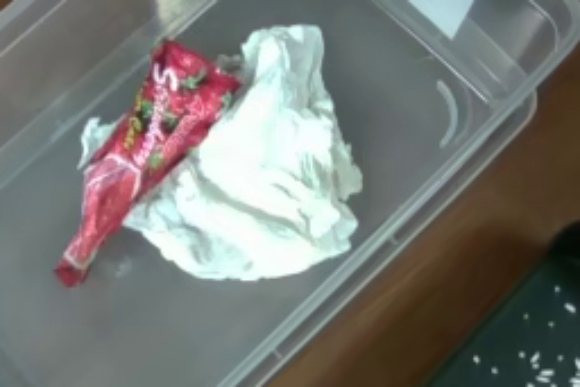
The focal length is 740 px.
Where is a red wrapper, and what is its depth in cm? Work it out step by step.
Location: (184, 93)
Opposite edges: (69, 284), (203, 58)
Apparent span = √((203 - 69)² + (284 - 58)²) = 263 px
True span ≈ 13.8 cm
Depth = focal length × true span / apparent span = 740 × 13.8 / 263 = 38.8 cm
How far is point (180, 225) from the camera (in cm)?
37.9
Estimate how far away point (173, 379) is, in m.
0.38
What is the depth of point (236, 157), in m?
0.37
